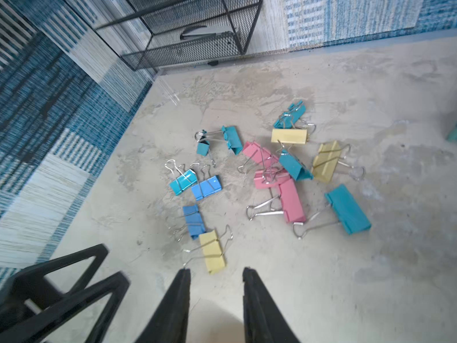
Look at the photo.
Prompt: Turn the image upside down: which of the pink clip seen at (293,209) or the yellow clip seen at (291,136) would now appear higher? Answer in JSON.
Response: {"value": "the pink clip"}

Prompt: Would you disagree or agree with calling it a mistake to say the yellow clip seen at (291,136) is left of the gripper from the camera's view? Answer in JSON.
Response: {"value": "agree"}

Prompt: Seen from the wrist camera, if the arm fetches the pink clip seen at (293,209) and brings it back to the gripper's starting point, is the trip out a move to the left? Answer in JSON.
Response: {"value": "no"}

